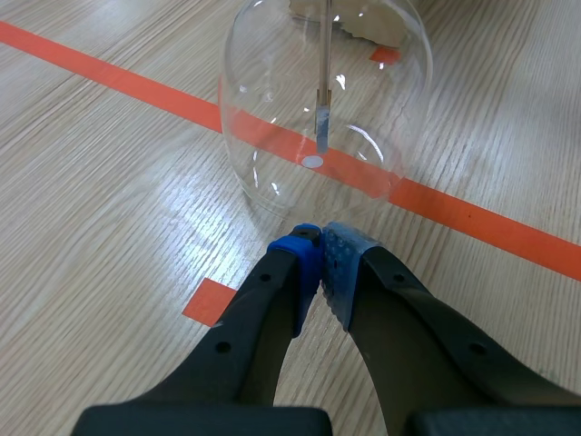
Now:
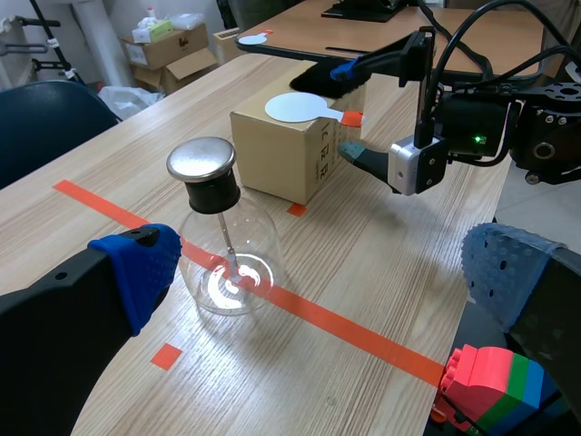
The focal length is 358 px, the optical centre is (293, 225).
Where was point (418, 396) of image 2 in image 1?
out of view
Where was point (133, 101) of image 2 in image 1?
out of view
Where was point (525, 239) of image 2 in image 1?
on the gripper
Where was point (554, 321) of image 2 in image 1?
on the gripper
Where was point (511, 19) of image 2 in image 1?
out of view
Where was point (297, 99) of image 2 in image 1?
out of view
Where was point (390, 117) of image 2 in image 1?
out of view
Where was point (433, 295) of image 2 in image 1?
out of view
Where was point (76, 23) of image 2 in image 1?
out of view
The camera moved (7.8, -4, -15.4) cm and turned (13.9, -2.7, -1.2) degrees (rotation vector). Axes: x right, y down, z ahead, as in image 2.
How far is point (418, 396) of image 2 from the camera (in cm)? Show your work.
Same point in image 1: out of view, so can't triangulate
Estimated depth ≈ 27.1 cm
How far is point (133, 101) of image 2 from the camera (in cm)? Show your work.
Same point in image 1: out of view, so can't triangulate
Estimated depth ≈ 199.1 cm
